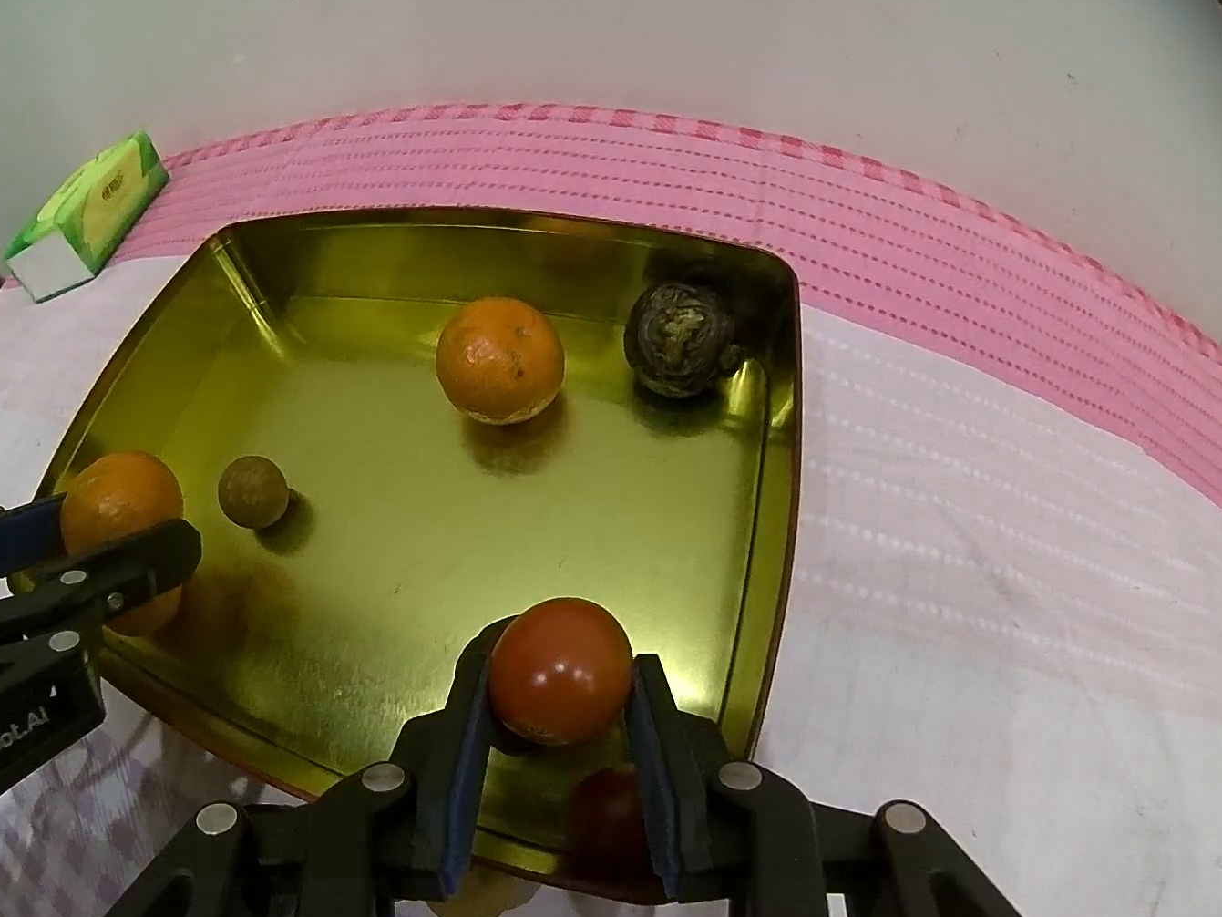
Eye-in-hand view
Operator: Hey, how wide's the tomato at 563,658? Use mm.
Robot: 28
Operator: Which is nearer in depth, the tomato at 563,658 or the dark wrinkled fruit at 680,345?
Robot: tomato
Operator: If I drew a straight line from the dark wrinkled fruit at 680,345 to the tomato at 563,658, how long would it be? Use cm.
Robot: 10.6
